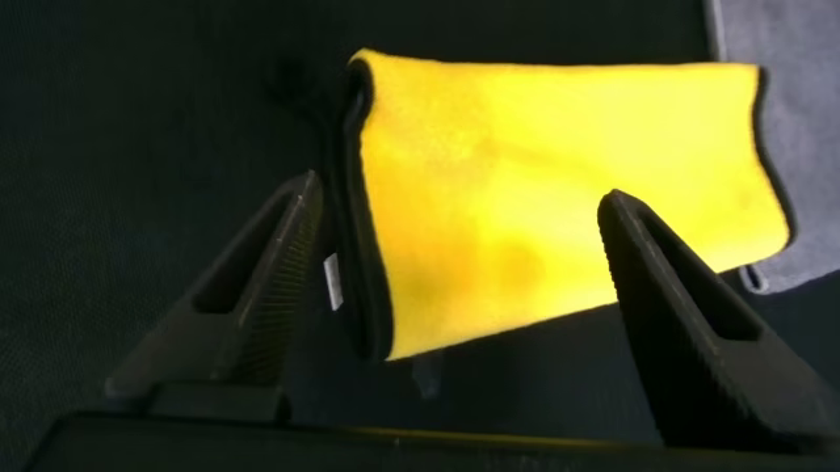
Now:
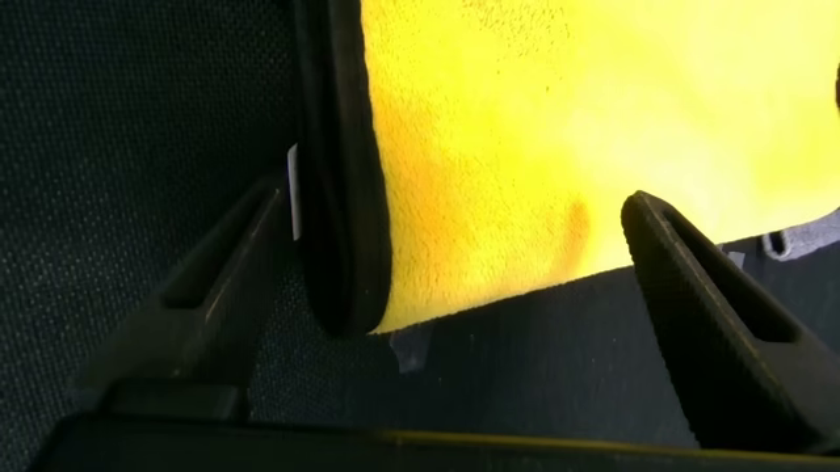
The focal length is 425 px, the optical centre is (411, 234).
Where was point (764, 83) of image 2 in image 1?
[677, 161]
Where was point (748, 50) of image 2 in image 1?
[655, 142]
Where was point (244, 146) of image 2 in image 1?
[311, 257]
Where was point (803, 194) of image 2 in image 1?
[744, 238]
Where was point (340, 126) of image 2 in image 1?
[359, 242]
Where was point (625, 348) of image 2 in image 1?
[618, 379]
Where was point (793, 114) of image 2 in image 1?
[713, 179]
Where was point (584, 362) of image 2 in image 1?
[579, 392]
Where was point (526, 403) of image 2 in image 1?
[531, 425]
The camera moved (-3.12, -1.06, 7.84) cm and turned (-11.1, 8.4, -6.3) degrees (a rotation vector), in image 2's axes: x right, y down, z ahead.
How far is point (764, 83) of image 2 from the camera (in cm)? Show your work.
Same point in image 1: (677, 161)
Lens distortion: small
Corrected for the turn = (677, 161) rotated by (11.1, -8.4, 6.3) degrees = (617, 108)
Disparity in x = 617 − 764 = -147 px
Pixels from centre = 617 − 411 = 206 px
Depth = (focal length × move right − pixels from centre × move ahead) / disparity = (425 × (-3.12) − 206 × 7.84) / (-147) = (-1326 − 1615.04) / (-147) = -2941.04 / (-147) = 20.0 cm
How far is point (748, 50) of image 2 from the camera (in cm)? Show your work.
Same point in image 1: (655, 142)
Lens distortion: small
Corrected for the turn = (655, 142) rotated by (11.1, -8.4, 6.3) degrees = (601, 86)
Disparity in x = 601 − 748 = -147 px
Pixels from centre = 601 − 411 = 190 px
Depth = (focal length × move right − pixels from centre × move ahead) / disparity = (425 × (-3.12) − 190 × 7.84) / (-147) = (-1326 − 1489.6) / (-147) = -2815.6 / (-147) = 19.2 cm
